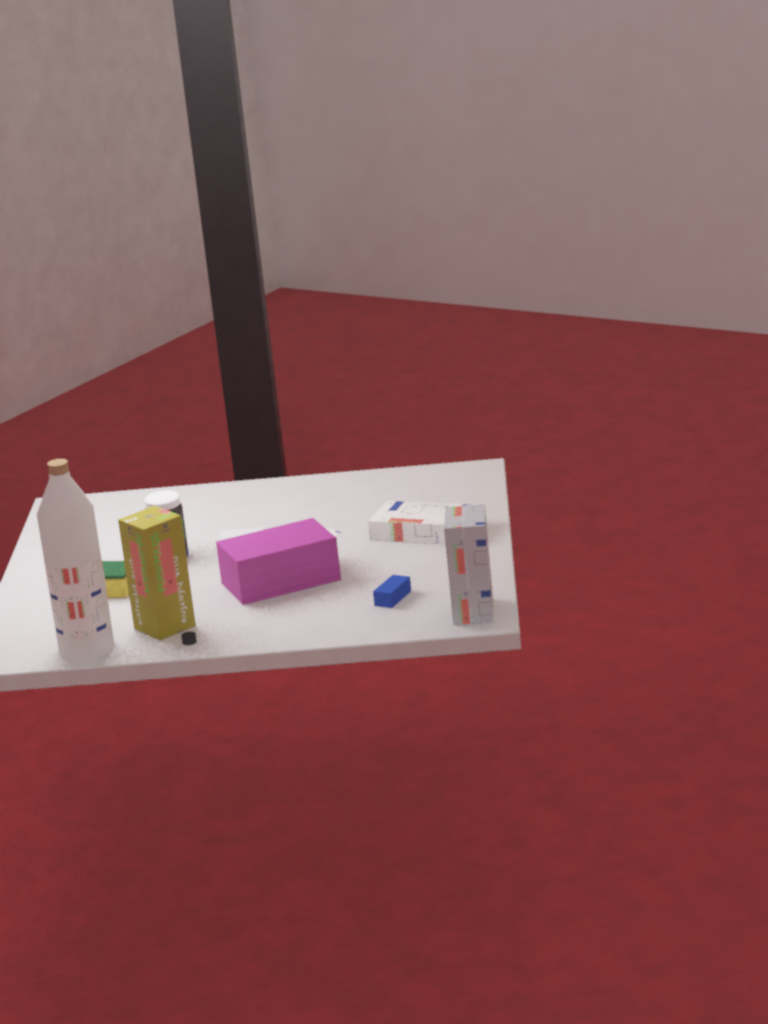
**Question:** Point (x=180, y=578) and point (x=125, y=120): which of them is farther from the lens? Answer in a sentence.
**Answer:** Of point (x=180, y=578) and point (x=125, y=120), the more distant from the viewpoint is point (x=125, y=120).

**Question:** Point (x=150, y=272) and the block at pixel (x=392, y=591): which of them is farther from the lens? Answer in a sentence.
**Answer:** Of point (x=150, y=272) and the block at pixel (x=392, y=591), the more distant from the viewpoint is point (x=150, y=272).

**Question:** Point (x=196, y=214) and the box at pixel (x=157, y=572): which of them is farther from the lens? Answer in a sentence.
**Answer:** Of point (x=196, y=214) and the box at pixel (x=157, y=572), the more distant from the viewpoint is point (x=196, y=214).

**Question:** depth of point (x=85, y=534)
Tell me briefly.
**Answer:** Along the camera's viewing axis, point (x=85, y=534) is 11.8 feet out.

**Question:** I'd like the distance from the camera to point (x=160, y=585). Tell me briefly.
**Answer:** Point (x=160, y=585) sits 12.1 feet from the camera.

